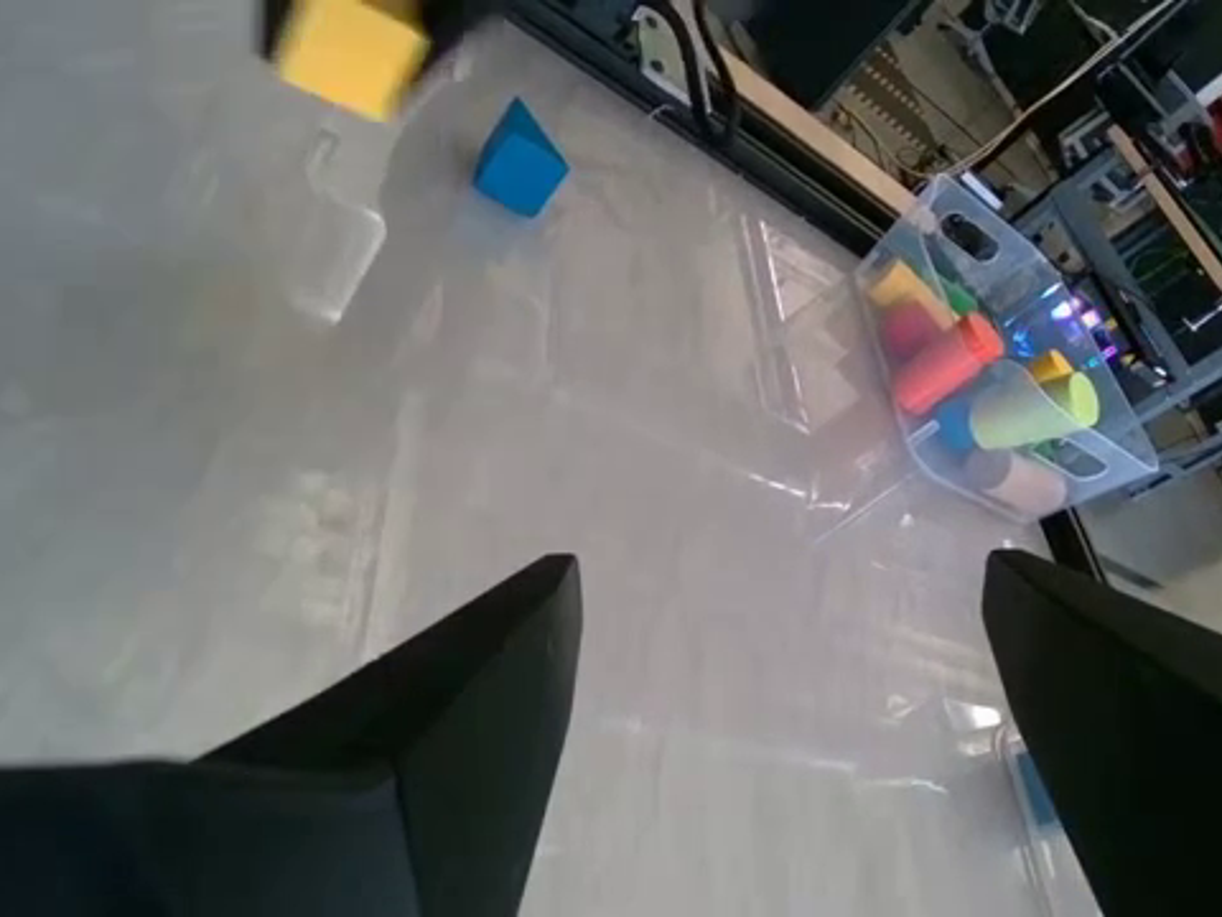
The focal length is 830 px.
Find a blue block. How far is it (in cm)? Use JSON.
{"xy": [523, 166], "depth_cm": 33.4}
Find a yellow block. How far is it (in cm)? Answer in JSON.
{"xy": [355, 42], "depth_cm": 22.9}
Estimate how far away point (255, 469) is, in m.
0.21
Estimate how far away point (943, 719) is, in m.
0.35
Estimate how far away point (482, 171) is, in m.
0.34
